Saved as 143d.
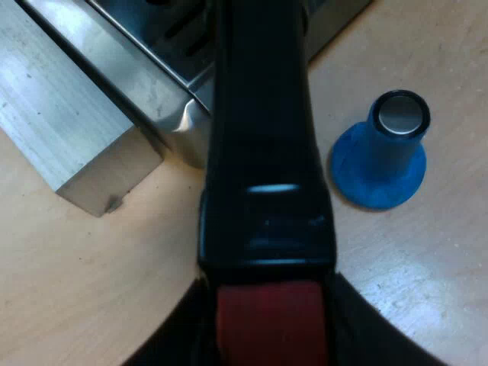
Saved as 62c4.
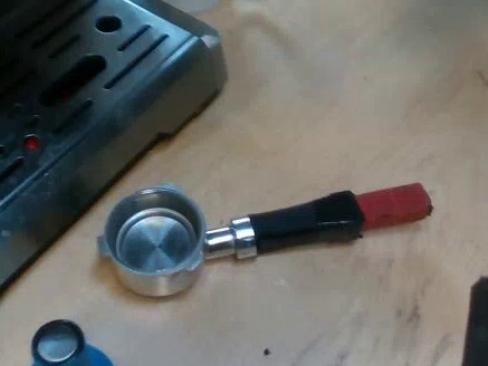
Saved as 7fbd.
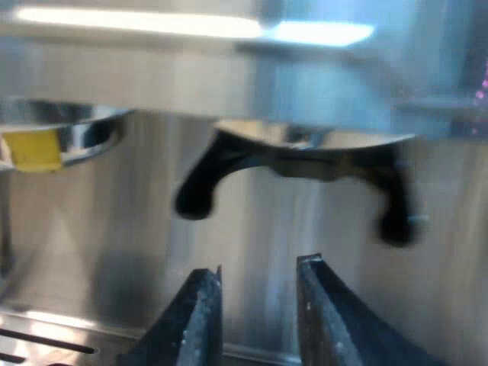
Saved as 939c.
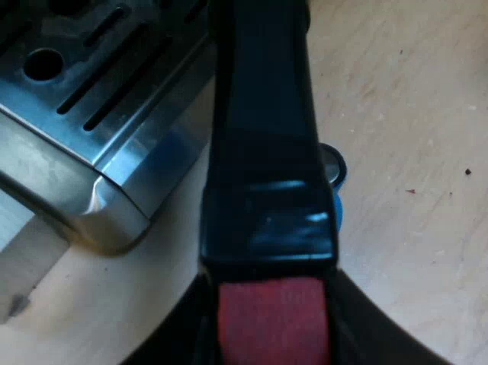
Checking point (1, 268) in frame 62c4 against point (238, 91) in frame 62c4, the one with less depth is point (1, 268) in frame 62c4.
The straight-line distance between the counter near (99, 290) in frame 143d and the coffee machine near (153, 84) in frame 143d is 4.7 in.
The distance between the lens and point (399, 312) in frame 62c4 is 16.5 in.
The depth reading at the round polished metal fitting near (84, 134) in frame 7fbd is 6.3 in.
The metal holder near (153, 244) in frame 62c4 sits 16.2 in from the camera.
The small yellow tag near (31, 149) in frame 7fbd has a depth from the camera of 6.2 in.
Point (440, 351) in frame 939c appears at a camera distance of 9.5 in.
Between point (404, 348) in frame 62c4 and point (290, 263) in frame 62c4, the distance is 3.3 in.
